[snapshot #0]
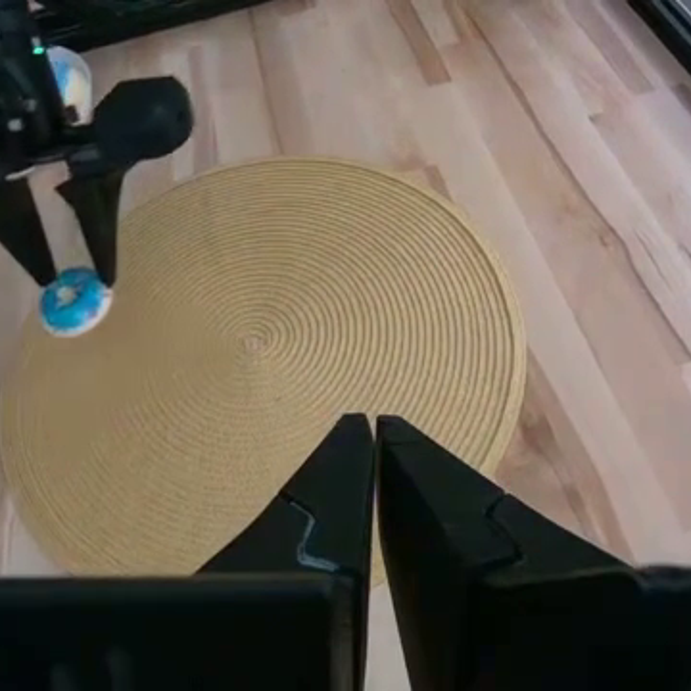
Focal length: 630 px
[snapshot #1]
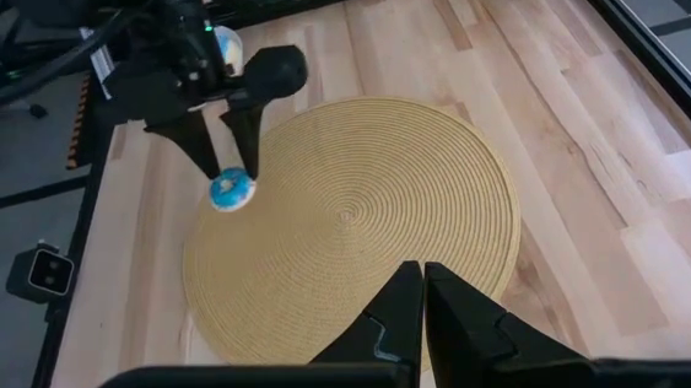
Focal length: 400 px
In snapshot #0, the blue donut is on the left.
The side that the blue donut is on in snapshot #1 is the left.
